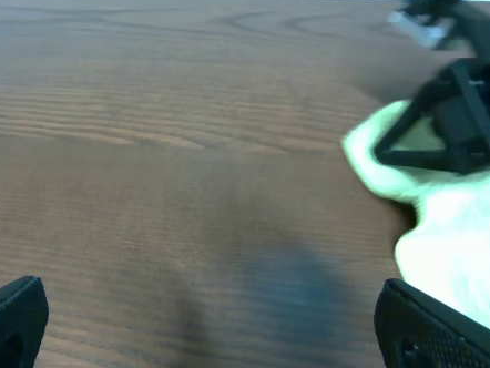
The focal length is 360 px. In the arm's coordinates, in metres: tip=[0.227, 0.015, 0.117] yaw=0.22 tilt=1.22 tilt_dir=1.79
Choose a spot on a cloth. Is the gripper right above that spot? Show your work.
Cloth: pixel (477, 255)
Going straight down, the gripper lands: below the picture
Gap right in the picture ≈ 0.177 m
Gap up in the picture ≈ 0.079 m
Picture right, in the arm's axes = (cos(yaw), sin(yaw)) = (cos(0.22), sin(0.22)) = (0.976, 0.218)
Picture up, in the arm's axes = (-sin(yaw), cos(yaw)) = (-0.218, 0.976)
Move = gap right × picture right + gap up × picture up = 0.177 × (0.976, 0.218) + 0.079 × (-0.218, 0.976) = (0.156, 0.116) m
New position = tip + move = (0.227, 0.015) + (0.156, 0.116) = (0.383, 0.131) m
Length of the move = √(0.156² + 0.116²) = 0.194 m
Lined up (within 0.02 m)? 0.194 ≥ 0.02, so no
